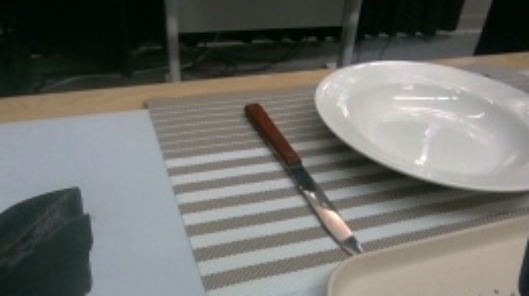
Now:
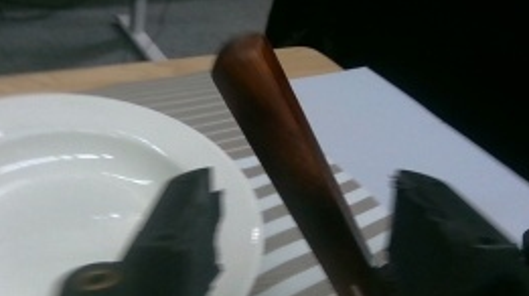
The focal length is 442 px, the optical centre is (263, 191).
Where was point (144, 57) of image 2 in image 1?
hidden
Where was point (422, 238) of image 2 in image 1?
on the gripper
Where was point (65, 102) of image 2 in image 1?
[408, 66]
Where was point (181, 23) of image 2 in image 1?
hidden
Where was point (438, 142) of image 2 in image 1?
out of view
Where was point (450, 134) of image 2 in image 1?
out of view
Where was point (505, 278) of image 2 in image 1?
out of view
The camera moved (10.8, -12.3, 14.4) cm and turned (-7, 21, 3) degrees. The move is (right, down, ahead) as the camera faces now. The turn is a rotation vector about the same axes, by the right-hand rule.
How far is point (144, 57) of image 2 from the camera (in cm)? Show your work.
Match in image 1: hidden, so can't triangulate
Depth ~ 167.5 cm
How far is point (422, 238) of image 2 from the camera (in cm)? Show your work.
Match in image 1: it moves with the camera, so can't triangulate
Depth ~ 8.8 cm
